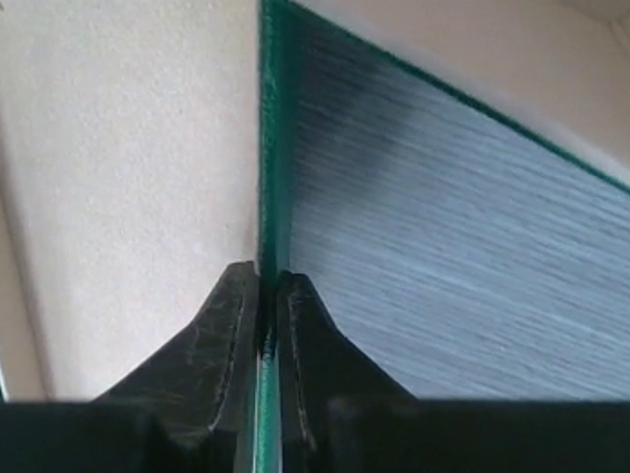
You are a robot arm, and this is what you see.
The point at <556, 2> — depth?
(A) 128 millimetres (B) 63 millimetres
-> A
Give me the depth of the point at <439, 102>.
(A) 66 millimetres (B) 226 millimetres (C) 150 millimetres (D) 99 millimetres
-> C
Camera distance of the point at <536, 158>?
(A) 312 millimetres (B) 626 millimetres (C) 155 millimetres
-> C
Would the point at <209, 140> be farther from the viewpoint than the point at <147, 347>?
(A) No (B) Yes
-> A
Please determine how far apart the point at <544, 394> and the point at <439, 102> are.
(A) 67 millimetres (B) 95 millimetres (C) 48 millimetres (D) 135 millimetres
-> B
